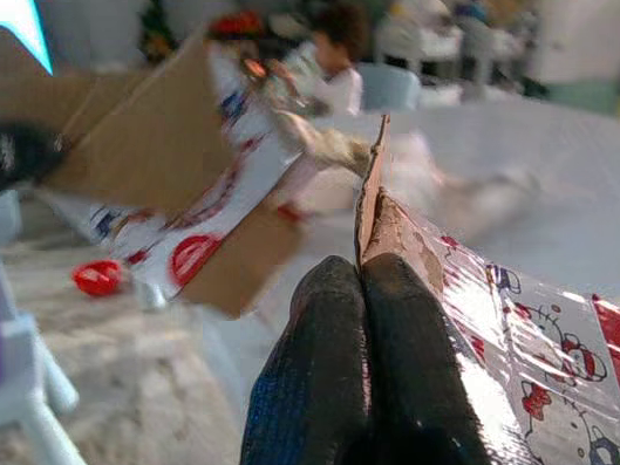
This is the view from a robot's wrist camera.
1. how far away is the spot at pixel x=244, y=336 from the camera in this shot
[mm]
223 mm
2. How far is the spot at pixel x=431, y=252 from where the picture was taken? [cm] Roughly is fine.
14 cm
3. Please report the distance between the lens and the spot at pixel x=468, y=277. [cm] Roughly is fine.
15 cm
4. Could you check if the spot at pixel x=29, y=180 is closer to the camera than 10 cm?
no
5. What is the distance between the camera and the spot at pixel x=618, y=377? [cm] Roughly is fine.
13 cm
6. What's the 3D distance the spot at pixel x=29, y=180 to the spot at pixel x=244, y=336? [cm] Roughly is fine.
14 cm
